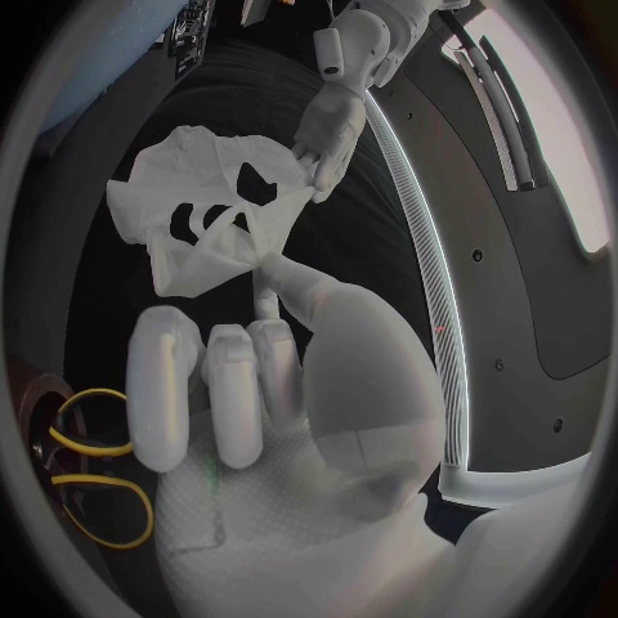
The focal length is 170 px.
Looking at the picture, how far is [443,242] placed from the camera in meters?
1.049

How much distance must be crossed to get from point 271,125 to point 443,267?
1.400 meters

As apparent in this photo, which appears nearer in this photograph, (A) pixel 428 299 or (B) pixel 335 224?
(B) pixel 335 224

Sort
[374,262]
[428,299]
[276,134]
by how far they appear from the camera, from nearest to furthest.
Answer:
[276,134], [374,262], [428,299]

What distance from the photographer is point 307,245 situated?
2.265 ft

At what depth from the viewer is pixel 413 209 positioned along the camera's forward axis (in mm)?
1242

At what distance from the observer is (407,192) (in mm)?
1270

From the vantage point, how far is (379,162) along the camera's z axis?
129.8 centimetres

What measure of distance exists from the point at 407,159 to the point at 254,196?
1522 mm

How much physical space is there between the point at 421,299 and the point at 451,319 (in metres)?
0.271

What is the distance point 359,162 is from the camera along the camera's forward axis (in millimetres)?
1088

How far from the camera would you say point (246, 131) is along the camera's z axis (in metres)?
0.621

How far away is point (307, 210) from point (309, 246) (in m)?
0.149

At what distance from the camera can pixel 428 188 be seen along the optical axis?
3.606 feet

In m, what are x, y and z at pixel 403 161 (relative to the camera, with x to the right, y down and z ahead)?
(0.941, -1.115, 1.251)

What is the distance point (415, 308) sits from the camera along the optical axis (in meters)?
1.101

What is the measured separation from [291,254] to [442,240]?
4.027 ft

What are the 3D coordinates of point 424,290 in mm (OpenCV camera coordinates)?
(994, -121, 1228)

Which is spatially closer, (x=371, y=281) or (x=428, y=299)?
(x=371, y=281)

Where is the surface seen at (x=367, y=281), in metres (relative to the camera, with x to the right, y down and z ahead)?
(0.330, -0.114, 0.860)

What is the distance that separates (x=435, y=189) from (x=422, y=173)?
0.603 ft

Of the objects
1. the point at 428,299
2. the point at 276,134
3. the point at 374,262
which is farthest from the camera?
the point at 428,299
